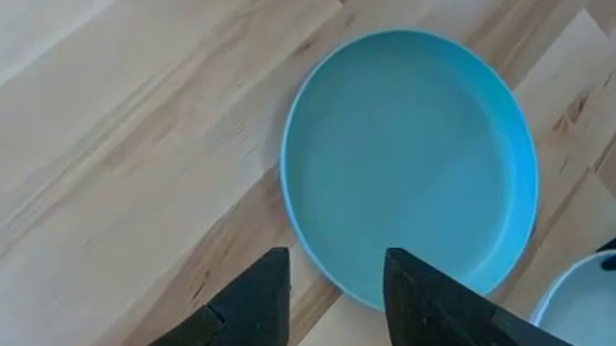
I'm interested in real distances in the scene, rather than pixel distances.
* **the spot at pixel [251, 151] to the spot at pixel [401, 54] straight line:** 12.4 centimeters
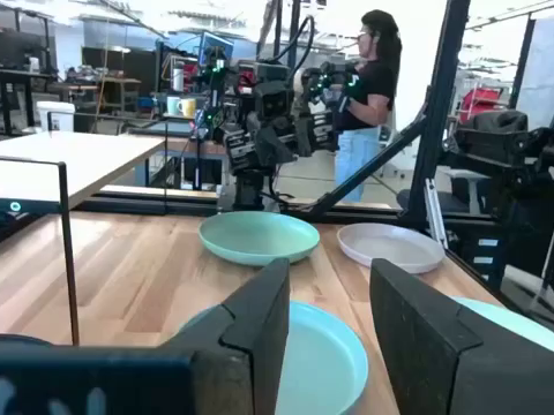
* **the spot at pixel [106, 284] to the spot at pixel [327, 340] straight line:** 28.9 centimeters
